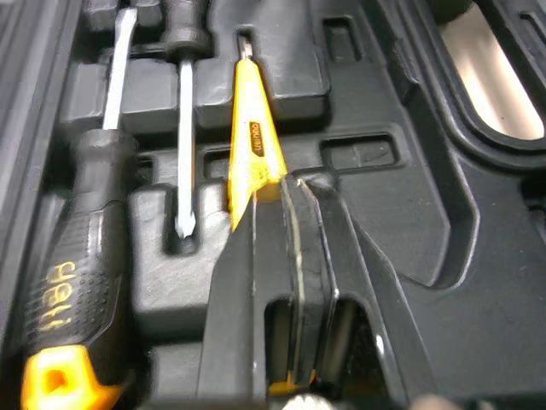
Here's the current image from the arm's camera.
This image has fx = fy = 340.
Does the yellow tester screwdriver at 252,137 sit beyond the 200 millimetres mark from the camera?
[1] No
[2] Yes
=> 1
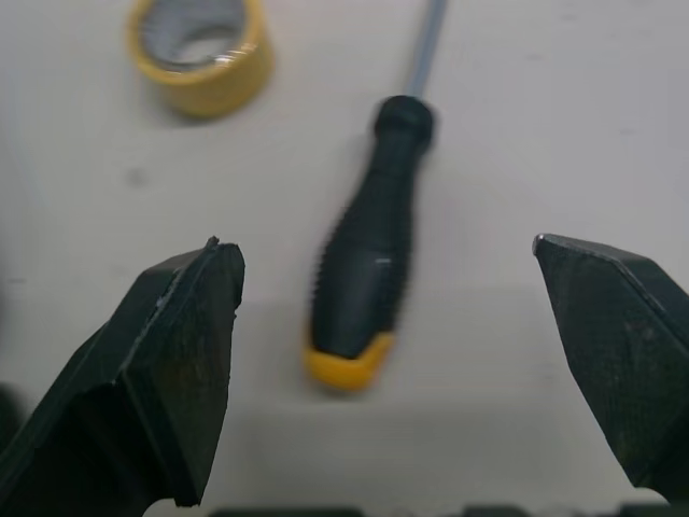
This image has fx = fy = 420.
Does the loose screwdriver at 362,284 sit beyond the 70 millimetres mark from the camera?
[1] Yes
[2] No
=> 1
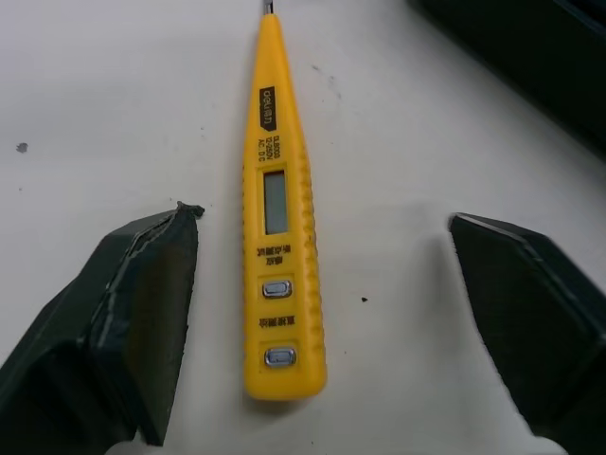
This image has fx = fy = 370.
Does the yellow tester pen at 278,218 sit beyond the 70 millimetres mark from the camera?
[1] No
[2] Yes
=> 2
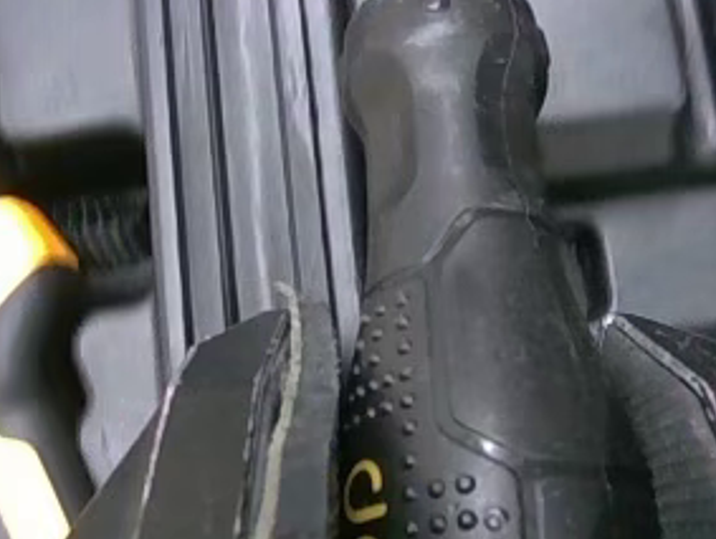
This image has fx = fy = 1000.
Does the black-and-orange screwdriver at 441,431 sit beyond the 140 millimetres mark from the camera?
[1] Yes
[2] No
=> 2
